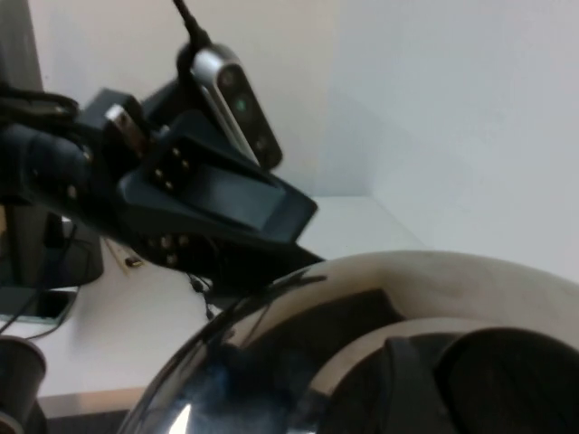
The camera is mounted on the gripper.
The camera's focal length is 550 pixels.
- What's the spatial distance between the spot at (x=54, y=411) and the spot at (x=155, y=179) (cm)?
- 51.9 centimeters.
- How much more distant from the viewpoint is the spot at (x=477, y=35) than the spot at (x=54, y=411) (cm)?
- 20.6 centimeters.
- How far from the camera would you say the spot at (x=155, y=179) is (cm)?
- 20.2 centimeters.
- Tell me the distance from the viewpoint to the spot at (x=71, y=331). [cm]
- 72.7 centimeters.
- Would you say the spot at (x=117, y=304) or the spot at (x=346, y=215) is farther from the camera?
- The spot at (x=346, y=215).
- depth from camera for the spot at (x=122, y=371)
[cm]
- 66.4 centimeters.
